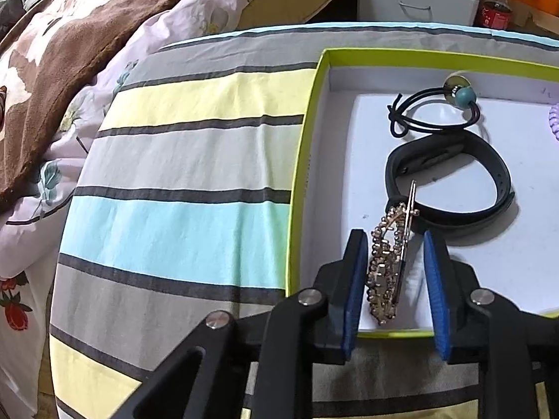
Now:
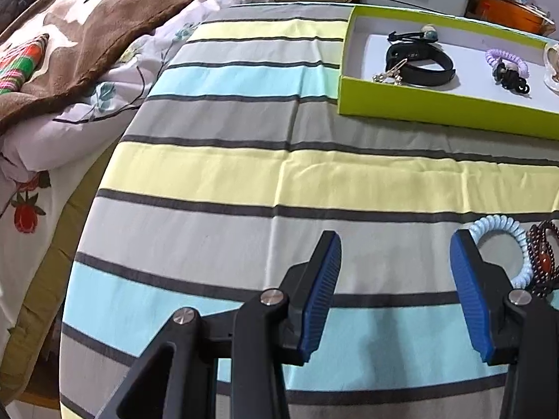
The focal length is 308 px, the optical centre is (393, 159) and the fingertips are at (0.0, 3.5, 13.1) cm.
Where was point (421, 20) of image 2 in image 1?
[443, 65]
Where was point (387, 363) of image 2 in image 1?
out of view
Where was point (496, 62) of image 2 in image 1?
out of view
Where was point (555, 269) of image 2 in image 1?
out of view
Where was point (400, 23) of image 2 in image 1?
[409, 72]
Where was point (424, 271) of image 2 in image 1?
out of view
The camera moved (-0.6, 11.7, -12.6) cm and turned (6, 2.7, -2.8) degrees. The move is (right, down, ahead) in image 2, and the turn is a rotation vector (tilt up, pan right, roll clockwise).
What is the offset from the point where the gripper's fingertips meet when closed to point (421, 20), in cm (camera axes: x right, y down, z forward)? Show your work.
Same point in image 1: (443, 65)
Lens distortion: too large to triangulate
Depth by eye ≈ 31.9 cm
Right of the camera ≈ 3.1 cm
Down from the camera ≈ -15.5 cm
Offset = (right, down, depth) - fingertips = (3.1, -15.5, 31.9) - (0.0, 3.5, 13.1) = (3.1, -19.0, 18.8) cm
Would the fingertips close on that exact spot? no
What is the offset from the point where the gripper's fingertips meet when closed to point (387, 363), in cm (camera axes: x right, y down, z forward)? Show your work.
Same point in image 1: out of view, so can't triangulate
Depth by eye ≈ 12.5 cm
Right of the camera ≈ -0.3 cm
Down from the camera ≈ 9.9 cm
Offset = (right, down, depth) - fingertips = (-0.3, 9.9, 12.5) - (0.0, 3.5, 13.1) = (-0.3, 6.4, -0.6) cm
Would the fingertips close on that exact spot? no
